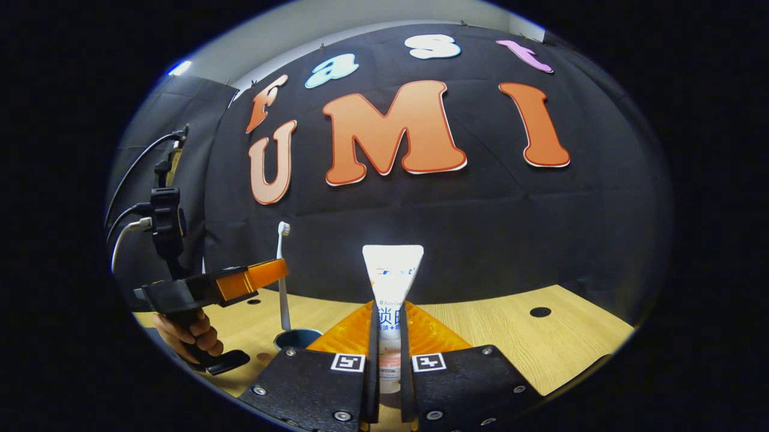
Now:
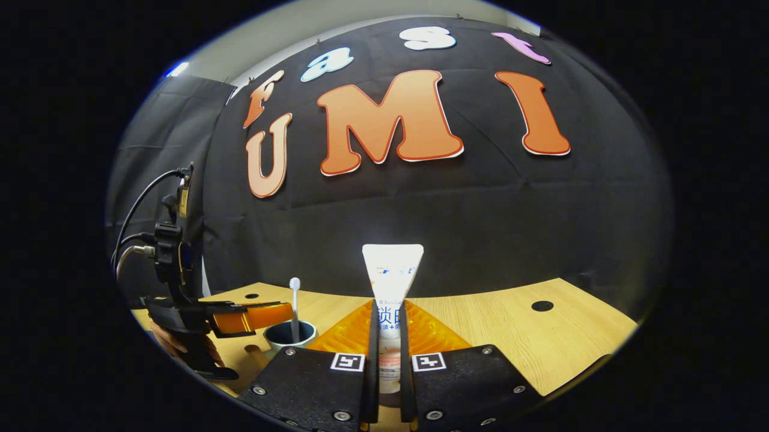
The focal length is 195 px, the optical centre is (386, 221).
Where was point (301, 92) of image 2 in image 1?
[305, 99]
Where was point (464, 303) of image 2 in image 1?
[465, 310]
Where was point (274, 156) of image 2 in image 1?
[278, 163]
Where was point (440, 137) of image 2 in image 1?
[444, 150]
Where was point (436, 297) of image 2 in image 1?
[437, 304]
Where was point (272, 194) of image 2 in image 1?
[276, 202]
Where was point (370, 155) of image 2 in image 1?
[376, 166]
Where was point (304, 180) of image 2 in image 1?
[309, 188]
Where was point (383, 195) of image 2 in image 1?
[387, 205]
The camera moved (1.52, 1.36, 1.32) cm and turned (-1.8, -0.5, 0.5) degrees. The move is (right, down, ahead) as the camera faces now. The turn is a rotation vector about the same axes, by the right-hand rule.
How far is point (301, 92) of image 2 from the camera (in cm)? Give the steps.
Same point in image 1: (305, 99)
Lens distortion: too large to triangulate
Depth ~ 50.6 cm
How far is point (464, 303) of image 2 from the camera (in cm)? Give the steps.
Same point in image 1: (465, 310)
Lens distortion: too large to triangulate
Depth ~ 42.4 cm
